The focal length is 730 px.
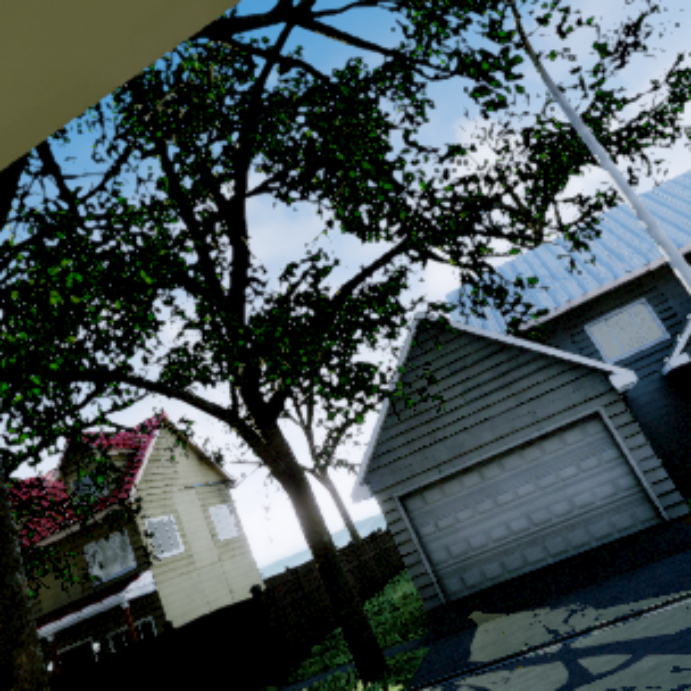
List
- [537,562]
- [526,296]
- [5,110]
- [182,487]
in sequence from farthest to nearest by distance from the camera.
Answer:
[182,487] → [526,296] → [537,562] → [5,110]

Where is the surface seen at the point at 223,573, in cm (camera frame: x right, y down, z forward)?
(-516, 895, 3065)

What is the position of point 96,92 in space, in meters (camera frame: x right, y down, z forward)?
(-0.41, -0.41, 1.09)

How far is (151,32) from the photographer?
3.37 ft

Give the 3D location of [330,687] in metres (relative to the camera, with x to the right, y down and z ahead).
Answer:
(-0.51, 6.84, 16.38)

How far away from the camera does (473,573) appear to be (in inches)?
721

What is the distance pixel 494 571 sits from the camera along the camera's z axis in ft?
59.7

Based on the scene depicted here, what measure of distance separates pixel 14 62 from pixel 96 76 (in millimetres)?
140

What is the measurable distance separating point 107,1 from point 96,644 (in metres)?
28.8

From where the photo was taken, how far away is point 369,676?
15477 mm

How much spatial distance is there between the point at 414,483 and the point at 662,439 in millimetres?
9918

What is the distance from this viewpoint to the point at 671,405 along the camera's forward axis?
81.3 ft

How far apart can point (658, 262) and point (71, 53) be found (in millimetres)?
25689

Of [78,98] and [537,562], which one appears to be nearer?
[78,98]

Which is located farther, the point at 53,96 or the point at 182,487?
the point at 182,487

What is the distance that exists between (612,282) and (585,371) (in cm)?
812

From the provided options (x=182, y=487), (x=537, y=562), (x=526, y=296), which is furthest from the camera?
(x=182, y=487)

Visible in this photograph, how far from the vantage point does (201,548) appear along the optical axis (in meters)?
29.8

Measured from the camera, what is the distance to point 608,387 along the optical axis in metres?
17.7

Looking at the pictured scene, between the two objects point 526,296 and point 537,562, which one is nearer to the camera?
point 537,562

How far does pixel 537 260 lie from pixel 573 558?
48.6ft

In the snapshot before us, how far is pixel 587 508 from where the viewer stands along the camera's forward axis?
17.8 metres

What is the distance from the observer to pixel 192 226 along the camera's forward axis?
16.8 m
